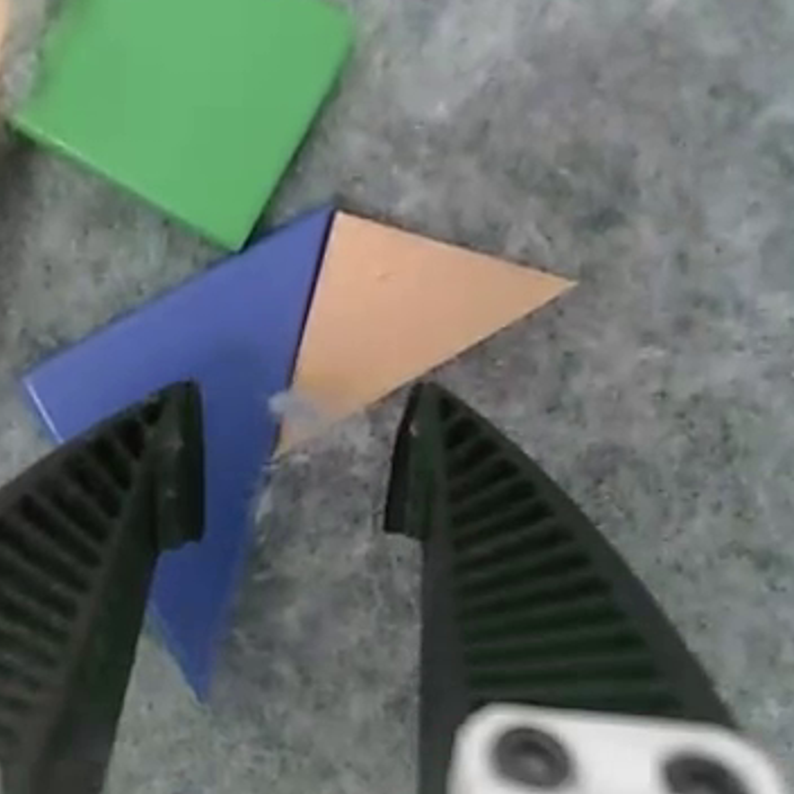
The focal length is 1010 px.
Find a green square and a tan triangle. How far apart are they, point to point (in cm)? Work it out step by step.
Green square: pixel (190, 62), depth: about 13.7 cm
Tan triangle: pixel (404, 301), depth: about 13.9 cm
Gap in the image plane: about 4.4 cm
Depth gap = 13.9 - 13.7 = 0.2 cm
Straight-line distance = sqrt(gap in the image plane^2 + depth gap^2) = sqrt(4.4^2 + 0.2^2) = 4.4 cm
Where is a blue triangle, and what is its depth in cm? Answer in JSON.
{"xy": [224, 332], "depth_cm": 13.5}
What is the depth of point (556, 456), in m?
0.150
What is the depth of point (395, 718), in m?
0.140
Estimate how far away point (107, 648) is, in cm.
9.5
